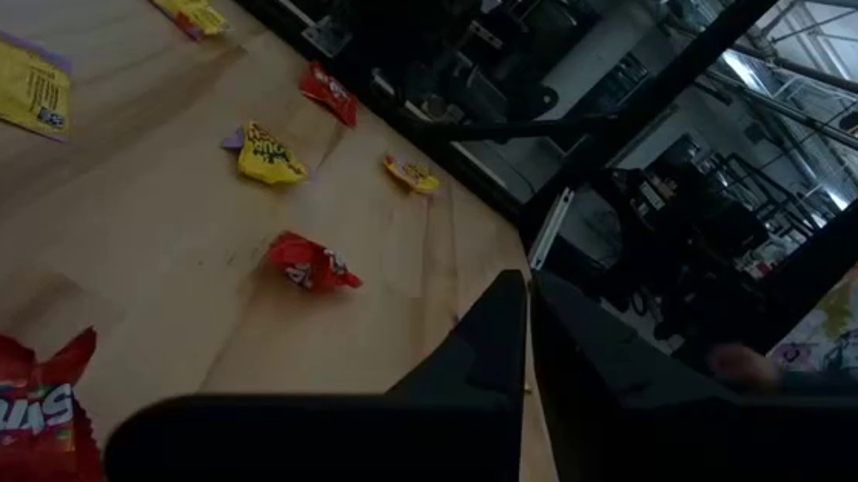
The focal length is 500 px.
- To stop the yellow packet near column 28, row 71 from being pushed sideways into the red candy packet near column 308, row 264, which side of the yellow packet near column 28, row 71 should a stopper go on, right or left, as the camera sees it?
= right
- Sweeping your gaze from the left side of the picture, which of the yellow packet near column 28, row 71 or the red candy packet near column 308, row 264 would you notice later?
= the red candy packet
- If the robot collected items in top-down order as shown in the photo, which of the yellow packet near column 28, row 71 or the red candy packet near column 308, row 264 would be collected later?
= the red candy packet
